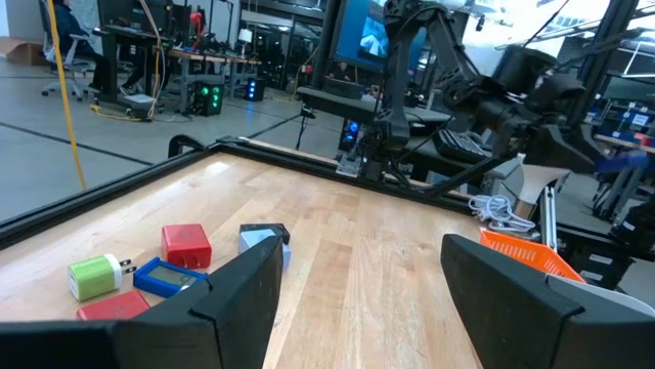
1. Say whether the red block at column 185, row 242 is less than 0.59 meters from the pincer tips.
Yes.
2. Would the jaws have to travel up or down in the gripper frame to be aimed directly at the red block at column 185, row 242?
Down.
